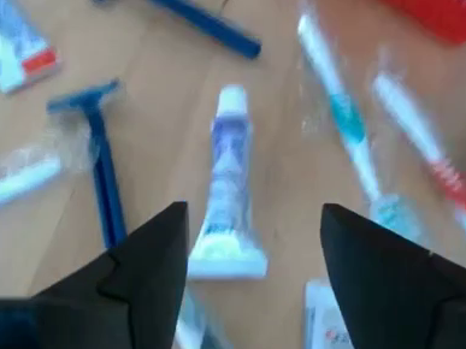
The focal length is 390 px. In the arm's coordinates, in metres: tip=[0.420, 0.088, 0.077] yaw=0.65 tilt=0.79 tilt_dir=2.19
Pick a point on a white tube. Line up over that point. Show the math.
White tube: pixel (228, 256)
Going straight down, the gripper lands at: (241, 261)
Offset right in the picture: about -0.006 m
Offset up in the picture: about 0.002 m
Picture right, in the arm's axes = (cos(yaw), sin(yaw)) = (cos(0.65), sin(0.65)) = (0.796, 0.605)
Picture up, in the arm's axes = (-sin(yaw), cos(yaw)) = (-0.605, 0.796)
Move = offset right * picture right + offset up * picture up = -0.006 * (0.796, 0.605) + 0.002 * (-0.605, 0.796) = (-0.006, -0.002) m
New position = tip + move = (0.420, 0.088) + (-0.006, -0.002) = (0.414, 0.086) m
Length of the move = sqrt((-0.006)^2 + (-0.002)^2) = 0.006 m
Lined up before moving (within 0.02 m)? 0.006 < 0.02, so yes
